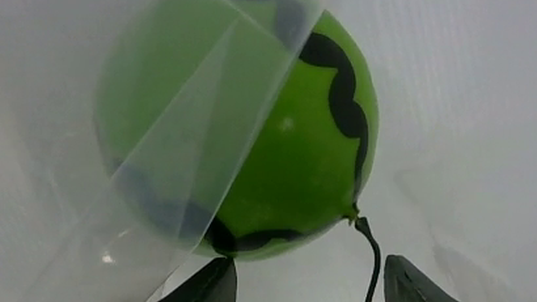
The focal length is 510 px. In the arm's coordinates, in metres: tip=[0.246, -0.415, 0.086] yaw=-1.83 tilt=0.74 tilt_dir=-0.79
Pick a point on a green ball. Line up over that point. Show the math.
Green ball: pixel (240, 124)
Where the gripper would land: (239, 213)
Offset right in the picture ≈ -0.016 m
Offset up in the picture ≈ 0.042 m
Picture right, in the arm's axes = (cos(yaw), sin(yaw)) = (cos(-1.83), sin(-1.83)) = (-0.256, -0.967)
Picture up, in the arm's axes = (-sin(yaw), cos(yaw)) = (0.967, -0.256)
Move = offset right · picture right + offset up · picture up = -0.016 · (-0.256, -0.967) + 0.042 · (0.967, -0.256) = (0.045, 0.005) m
New position = tip + move = (0.246, -0.415) + (0.045, 0.005) = (0.291, -0.410) m
Length of the move = √(0.045² + 0.005²) = 0.045 m
Lined up before moving (within 0.02 m)? 0.045 ≥ 0.02, so no
